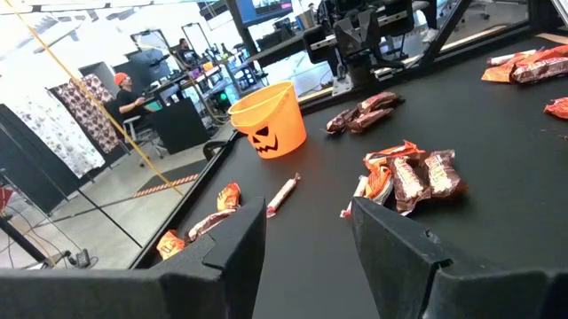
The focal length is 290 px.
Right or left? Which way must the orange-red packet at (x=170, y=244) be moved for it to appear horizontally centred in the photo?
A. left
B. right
B. right
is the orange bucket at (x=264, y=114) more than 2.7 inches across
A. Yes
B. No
A. Yes
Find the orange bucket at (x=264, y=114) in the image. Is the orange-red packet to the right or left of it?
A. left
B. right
A. left
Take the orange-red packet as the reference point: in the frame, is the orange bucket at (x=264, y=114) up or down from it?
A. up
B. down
A. up
